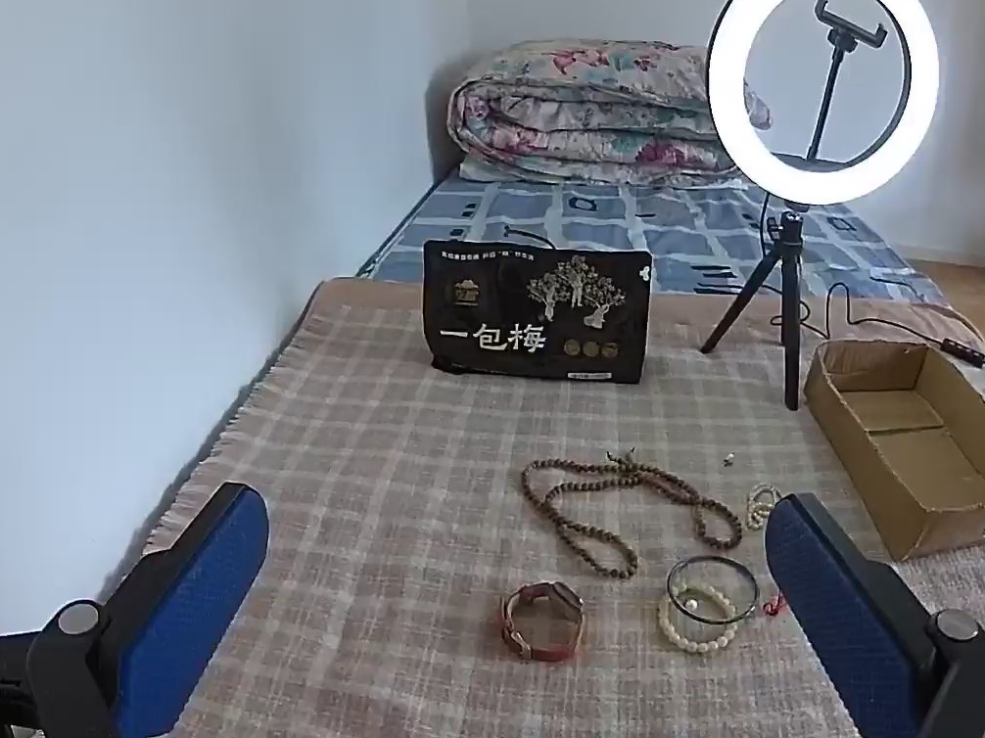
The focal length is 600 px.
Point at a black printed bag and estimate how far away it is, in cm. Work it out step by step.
Pixel: (539, 316)
Opposite edges: (423, 304), (647, 318)
Size in pixels = √((647 - 423)² + (318 - 304)²) = 224 px
Actual size ≈ 23.6 cm
Depth = focal length · actual size / size in pixels = 600 · 23.6 / 224 = 63.2 cm
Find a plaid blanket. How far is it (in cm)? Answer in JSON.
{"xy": [360, 448], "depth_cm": 54.5}
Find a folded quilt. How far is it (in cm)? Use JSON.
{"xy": [587, 115], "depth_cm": 131.4}
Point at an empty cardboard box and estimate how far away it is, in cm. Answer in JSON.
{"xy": [925, 448], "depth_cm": 50.5}
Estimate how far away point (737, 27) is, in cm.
44.6
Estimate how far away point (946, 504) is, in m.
0.429
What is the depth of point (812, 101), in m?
1.666
